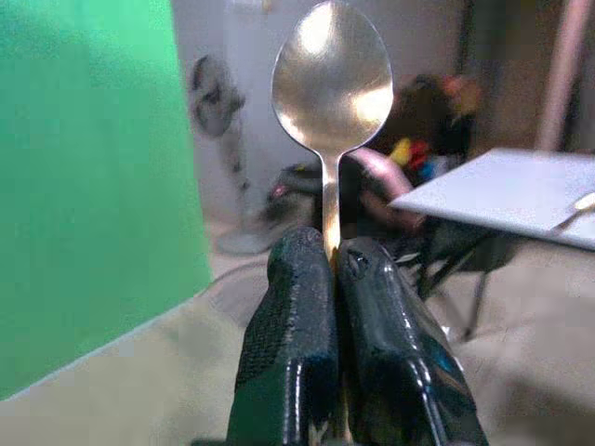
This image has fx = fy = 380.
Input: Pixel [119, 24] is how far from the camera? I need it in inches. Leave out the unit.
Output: 12.4
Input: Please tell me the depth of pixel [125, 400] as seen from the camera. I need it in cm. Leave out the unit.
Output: 32.3
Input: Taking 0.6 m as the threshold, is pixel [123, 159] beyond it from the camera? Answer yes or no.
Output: no
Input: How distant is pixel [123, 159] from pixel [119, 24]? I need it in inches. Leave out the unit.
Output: 4.4
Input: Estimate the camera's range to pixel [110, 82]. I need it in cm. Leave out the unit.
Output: 32.0
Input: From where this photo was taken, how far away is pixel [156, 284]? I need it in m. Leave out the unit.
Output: 0.397
